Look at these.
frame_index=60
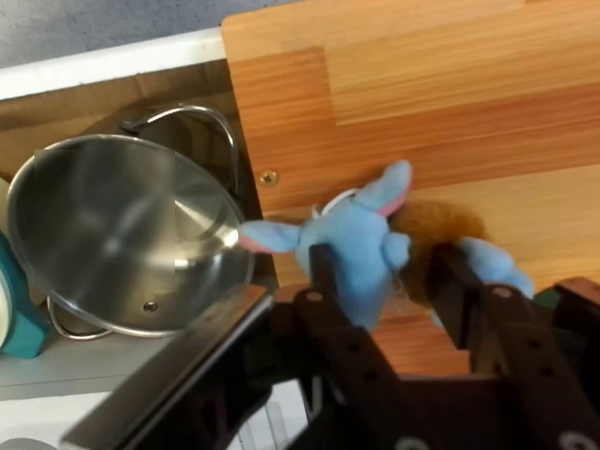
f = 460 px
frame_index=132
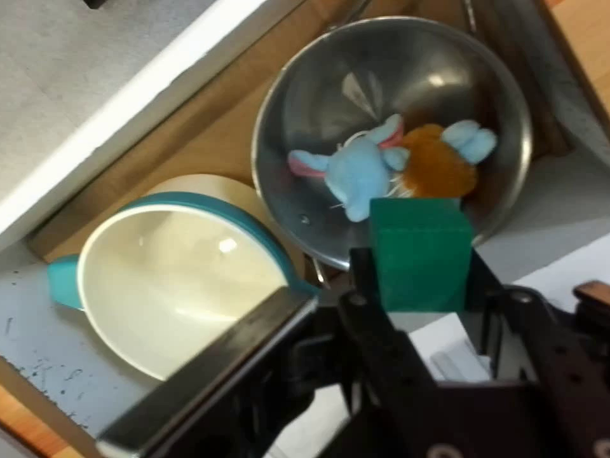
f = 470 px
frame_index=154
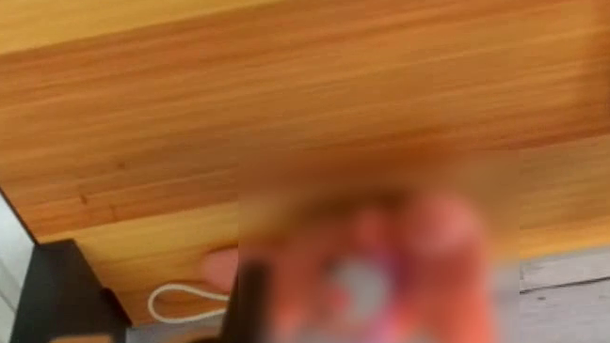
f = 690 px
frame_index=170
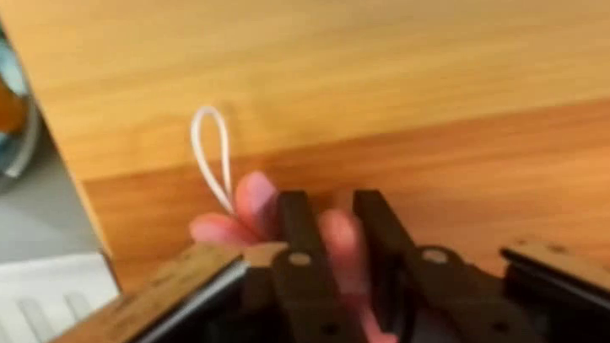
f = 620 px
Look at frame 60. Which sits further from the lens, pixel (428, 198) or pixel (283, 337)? Pixel (428, 198)
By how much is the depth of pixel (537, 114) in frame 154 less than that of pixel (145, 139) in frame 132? 4.5 inches
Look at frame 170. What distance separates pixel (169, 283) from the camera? 4.6 inches
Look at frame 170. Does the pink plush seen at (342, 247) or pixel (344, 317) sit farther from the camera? The pink plush seen at (342, 247)
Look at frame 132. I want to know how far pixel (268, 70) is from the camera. 10.5 inches
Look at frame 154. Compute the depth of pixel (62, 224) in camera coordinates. 8.1 inches
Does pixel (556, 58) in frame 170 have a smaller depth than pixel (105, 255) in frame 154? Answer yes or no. Yes
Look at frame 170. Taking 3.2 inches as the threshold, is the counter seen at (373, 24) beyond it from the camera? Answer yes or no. Yes
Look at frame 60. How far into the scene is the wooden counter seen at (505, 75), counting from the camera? 6.4 inches
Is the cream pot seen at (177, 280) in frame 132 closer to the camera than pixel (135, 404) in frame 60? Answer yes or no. No
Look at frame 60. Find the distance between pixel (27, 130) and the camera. 11.3 inches
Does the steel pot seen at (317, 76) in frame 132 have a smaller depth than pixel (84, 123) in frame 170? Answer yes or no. No
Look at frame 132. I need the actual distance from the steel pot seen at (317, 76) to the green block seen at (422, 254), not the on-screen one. 4.9 inches
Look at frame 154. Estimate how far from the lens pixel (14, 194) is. 7.8 inches
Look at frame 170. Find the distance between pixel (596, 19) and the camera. 6.0 inches
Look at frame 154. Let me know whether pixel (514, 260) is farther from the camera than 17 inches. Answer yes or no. No
